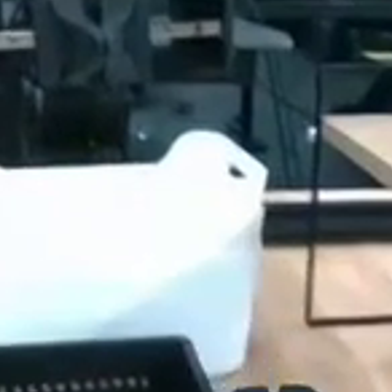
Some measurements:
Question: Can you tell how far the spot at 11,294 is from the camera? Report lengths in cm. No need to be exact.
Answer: Around 49 centimetres

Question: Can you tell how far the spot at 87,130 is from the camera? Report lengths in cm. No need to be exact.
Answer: Around 57 centimetres

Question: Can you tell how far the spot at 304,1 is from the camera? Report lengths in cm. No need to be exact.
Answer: Around 360 centimetres

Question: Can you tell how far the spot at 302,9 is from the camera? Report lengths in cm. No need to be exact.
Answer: Around 359 centimetres

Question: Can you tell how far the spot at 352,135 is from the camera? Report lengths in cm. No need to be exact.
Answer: Around 53 centimetres

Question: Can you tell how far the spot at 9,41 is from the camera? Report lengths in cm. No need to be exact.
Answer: Around 56 centimetres

